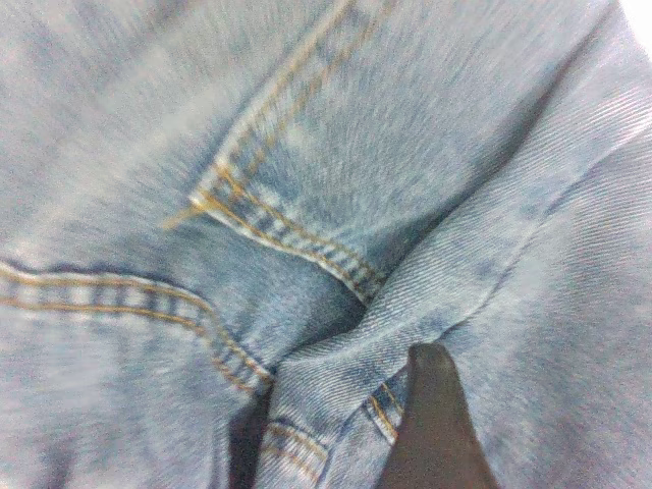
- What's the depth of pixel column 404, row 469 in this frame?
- 83 mm
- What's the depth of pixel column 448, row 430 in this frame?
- 94 mm
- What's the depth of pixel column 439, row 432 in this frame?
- 93 mm
